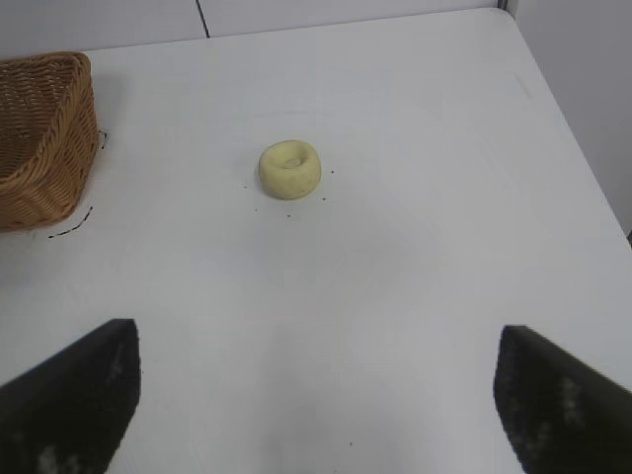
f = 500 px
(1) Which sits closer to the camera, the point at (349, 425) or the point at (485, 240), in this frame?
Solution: The point at (349, 425).
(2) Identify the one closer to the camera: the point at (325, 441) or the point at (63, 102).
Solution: The point at (325, 441).
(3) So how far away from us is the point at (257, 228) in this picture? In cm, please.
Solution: 45.6 cm.
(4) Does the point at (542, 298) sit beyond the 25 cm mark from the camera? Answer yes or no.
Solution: Yes.
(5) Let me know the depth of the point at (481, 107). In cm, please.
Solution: 54.7 cm.
